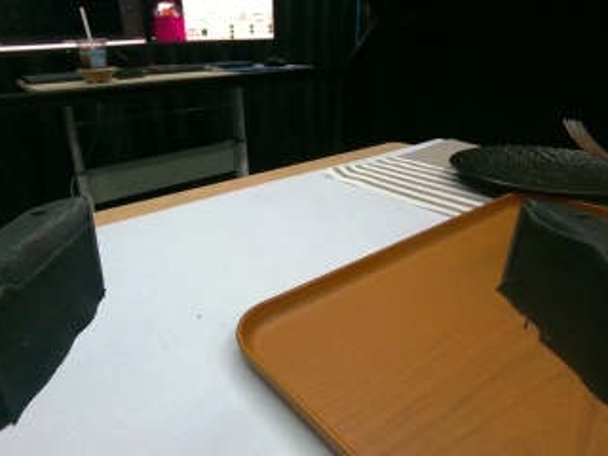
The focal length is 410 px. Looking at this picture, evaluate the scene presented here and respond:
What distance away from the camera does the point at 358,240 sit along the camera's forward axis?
0.385 meters

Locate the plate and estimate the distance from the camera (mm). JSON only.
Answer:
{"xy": [555, 170], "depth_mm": 545}

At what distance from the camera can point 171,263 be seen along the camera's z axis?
1.134 feet

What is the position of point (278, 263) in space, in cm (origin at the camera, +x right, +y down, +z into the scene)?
(-2.2, 3.0, 34.7)

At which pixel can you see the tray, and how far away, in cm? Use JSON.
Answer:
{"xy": [401, 350], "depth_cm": 24.5}

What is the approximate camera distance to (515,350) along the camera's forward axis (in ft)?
0.812

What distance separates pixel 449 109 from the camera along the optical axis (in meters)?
1.047

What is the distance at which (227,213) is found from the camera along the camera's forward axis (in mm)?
449

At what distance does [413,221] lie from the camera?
0.429 m

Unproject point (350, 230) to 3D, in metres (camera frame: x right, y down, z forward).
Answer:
(0.044, 0.003, 0.406)

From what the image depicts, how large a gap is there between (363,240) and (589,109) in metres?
0.636

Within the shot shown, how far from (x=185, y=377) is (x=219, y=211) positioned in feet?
0.822

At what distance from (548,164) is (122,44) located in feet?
4.417

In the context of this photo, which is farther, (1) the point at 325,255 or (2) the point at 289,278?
(1) the point at 325,255

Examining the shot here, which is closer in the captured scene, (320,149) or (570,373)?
(570,373)

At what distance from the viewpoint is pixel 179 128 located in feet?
6.474

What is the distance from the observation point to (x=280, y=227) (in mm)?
416

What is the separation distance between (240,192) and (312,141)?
6.228ft
